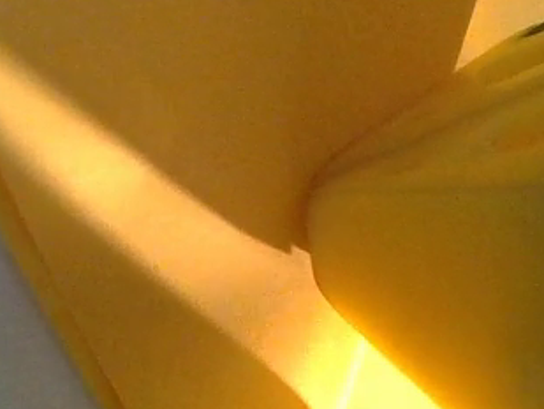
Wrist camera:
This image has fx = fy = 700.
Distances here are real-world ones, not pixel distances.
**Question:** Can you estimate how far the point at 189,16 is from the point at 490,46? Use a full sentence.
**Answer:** Taking depth into account, the point at 490,46 and the point at 189,16 are 4.9 cm apart.

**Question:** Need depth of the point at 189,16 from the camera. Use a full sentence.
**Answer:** The point at 189,16 has a depth from the camera of 7.7 cm.

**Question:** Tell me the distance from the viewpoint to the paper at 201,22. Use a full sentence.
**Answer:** The distance between the lens and the paper at 201,22 is 7.8 cm.

